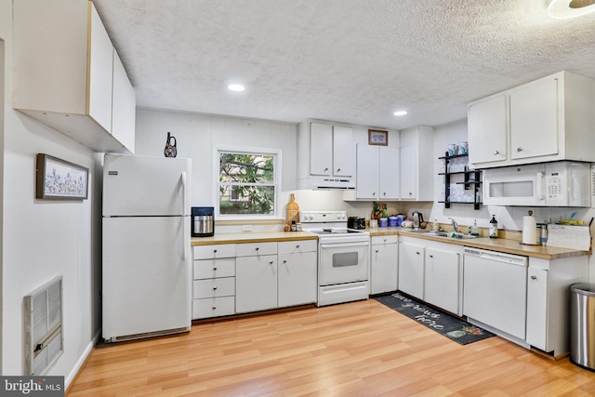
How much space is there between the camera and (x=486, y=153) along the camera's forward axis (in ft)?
9.70

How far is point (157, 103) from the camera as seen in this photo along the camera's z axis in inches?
128

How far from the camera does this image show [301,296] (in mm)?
3430

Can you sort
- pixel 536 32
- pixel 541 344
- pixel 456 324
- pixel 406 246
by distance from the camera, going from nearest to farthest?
pixel 536 32, pixel 541 344, pixel 456 324, pixel 406 246

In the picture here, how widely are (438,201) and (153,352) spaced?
3.97 m

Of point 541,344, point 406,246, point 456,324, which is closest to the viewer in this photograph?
point 541,344

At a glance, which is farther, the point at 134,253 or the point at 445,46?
the point at 134,253

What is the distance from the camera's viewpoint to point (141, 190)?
104 inches

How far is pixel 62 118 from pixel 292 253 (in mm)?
2472

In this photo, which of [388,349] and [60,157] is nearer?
[60,157]

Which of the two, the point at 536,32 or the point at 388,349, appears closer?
the point at 536,32

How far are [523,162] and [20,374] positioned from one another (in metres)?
3.92

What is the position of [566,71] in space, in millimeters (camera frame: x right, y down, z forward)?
(2227, -1054, 2348)

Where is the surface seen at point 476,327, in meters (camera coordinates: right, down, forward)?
(1.83, 1.32, 2.91)

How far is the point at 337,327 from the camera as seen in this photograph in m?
2.96

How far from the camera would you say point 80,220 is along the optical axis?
7.25 feet

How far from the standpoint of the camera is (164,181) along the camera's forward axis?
2697 mm

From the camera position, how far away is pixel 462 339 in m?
2.68

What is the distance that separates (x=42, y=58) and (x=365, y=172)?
3640 millimetres

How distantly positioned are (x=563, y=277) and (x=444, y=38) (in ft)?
7.39

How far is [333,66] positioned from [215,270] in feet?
7.61

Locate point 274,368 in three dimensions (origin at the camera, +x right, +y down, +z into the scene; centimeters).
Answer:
(-18, 134, 224)

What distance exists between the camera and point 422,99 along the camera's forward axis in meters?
3.05
